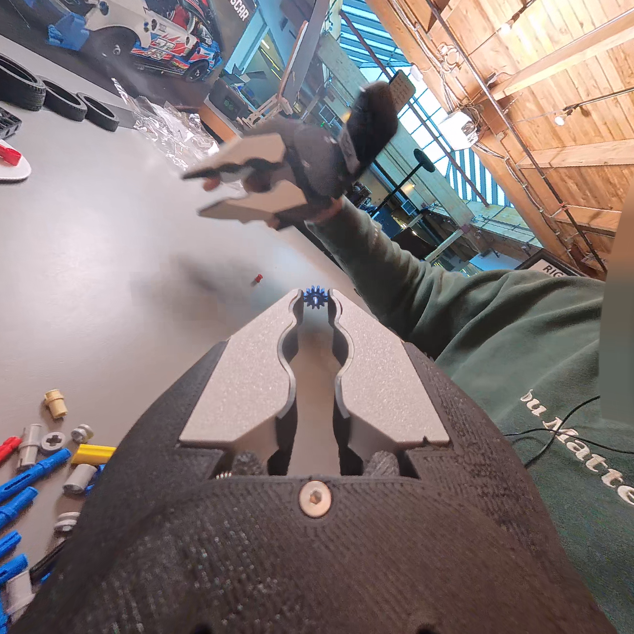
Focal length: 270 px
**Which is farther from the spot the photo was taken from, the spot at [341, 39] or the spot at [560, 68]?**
The spot at [341, 39]

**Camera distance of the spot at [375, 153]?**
242 mm

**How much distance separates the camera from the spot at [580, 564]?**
183 mm

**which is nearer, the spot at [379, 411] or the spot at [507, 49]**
The spot at [379, 411]

